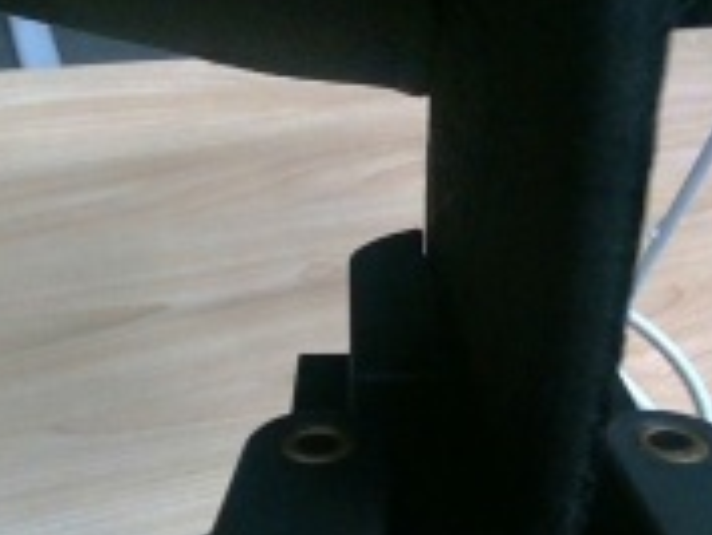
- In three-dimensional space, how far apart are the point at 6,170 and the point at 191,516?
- 205 mm
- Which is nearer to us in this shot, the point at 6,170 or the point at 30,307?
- Going with the point at 30,307.
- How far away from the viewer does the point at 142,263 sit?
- That's 383 mm.
